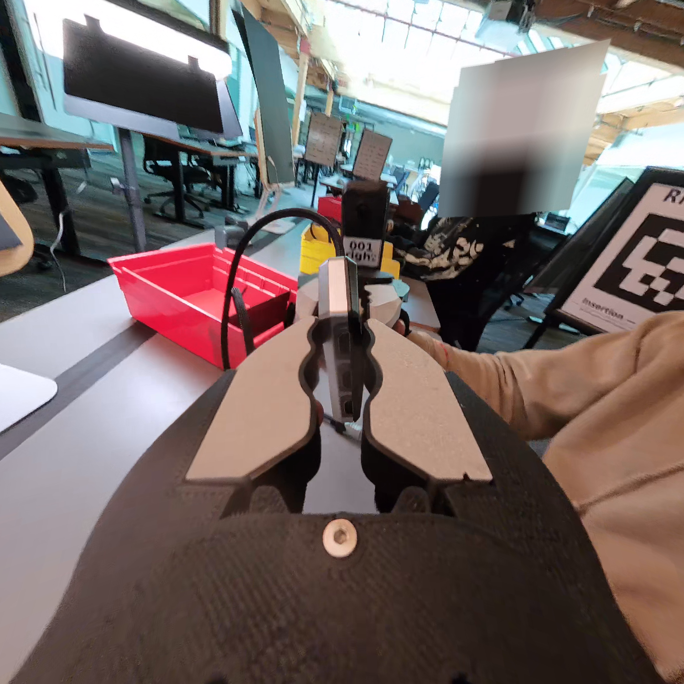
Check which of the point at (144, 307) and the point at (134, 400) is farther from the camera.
point at (144, 307)
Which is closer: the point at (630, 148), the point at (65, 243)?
point at (65, 243)
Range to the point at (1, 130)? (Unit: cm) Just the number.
130
